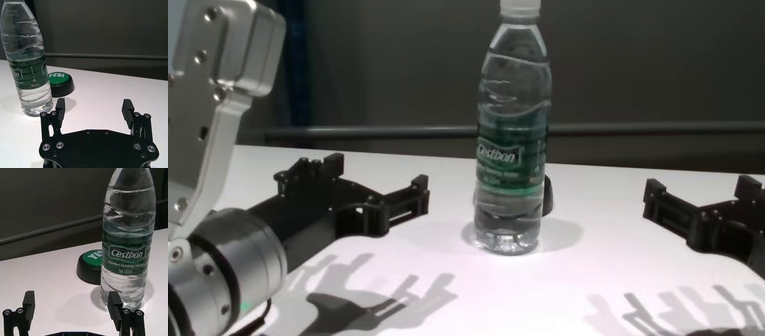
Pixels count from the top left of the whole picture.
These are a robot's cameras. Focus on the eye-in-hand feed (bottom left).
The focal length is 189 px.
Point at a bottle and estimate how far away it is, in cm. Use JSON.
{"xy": [128, 221], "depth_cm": 21.6}
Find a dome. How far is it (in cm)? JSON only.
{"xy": [90, 266], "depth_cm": 33.2}
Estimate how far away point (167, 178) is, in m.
1.292
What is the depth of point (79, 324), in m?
0.257
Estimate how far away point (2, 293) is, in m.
0.331
